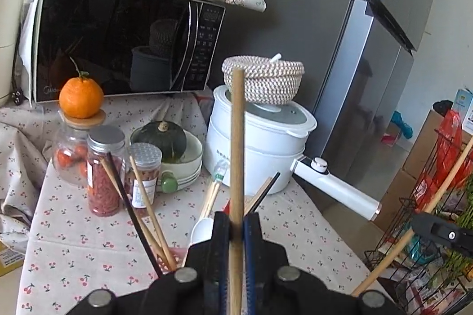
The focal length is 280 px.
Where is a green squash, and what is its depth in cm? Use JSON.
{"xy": [163, 135], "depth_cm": 51.5}
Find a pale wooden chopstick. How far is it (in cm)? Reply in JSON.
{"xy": [169, 256], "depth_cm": 29.2}
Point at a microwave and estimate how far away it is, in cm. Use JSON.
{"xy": [139, 37], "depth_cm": 53.5}
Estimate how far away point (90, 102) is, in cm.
41.8
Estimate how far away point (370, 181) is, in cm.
158.6
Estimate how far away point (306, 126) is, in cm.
54.7
